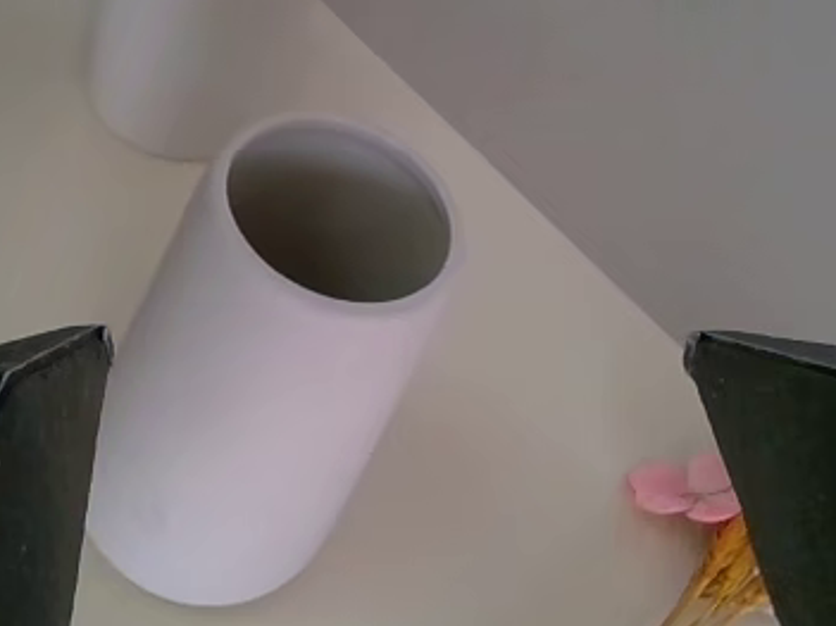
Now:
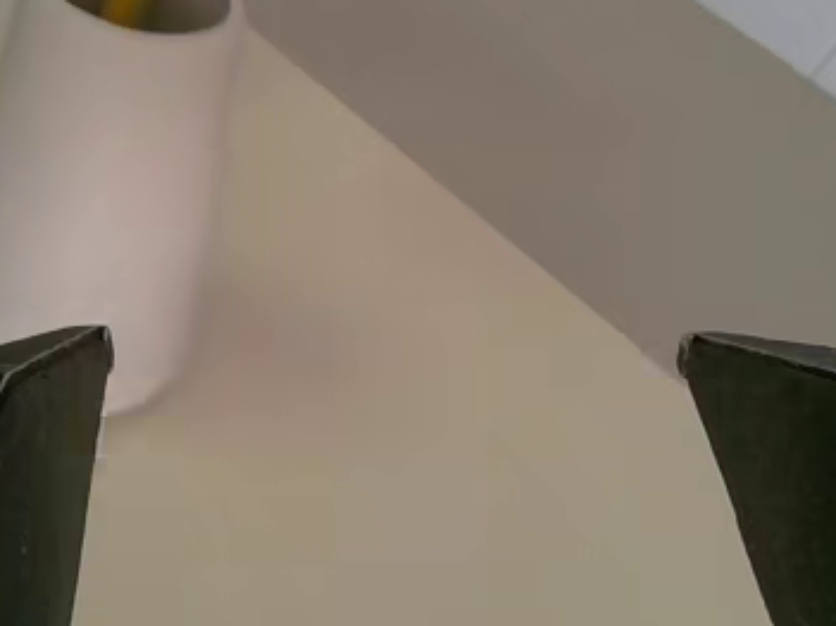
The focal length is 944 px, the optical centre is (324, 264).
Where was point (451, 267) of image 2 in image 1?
[590, 333]
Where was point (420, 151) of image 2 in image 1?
[554, 182]
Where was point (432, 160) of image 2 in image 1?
[567, 194]
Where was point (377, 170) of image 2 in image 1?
[510, 209]
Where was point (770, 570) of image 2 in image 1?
on the gripper
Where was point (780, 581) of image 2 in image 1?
on the gripper
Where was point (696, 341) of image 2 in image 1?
on the gripper
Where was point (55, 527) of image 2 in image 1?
on the gripper
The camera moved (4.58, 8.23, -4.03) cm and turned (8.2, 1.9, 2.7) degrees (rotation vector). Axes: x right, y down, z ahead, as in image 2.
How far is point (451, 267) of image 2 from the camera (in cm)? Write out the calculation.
Match in image 1: (590, 333)
Lens distortion: small
Without the rotation = (590, 333) rotated by (-8.2, -1.9, -2.7) degrees = (568, 458)
Shift in y = 458 − 267 = 191 px
Pixels from centre = 458 − 264 = 194 px
Depth = (focal length × move down − pixels from centre × move ahead) / shift = (944 × 8.23 − 194 × (-4.03)) / 191 = (7769.12 − (-781.82)) / 191 = 8550.94 / 191 = 44.8 cm
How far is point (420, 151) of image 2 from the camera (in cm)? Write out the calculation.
Match in image 1: (554, 182)
Lens distortion: small
Without the rotation = (554, 182) rotated by (-8.2, -1.9, -2.7) degrees = (520, 308)
Shift in y = 308 − 151 = 157 px
Pixels from centre = 308 − 264 = 44 px
Depth = (focal length × move down − pixels from centre × move ahead) / shift = (944 × 8.23 − 44 × (-4.03)) / 157 = (7769.12 − (-177.32)) / 157 = 7946.44 / 157 = 50.6 cm
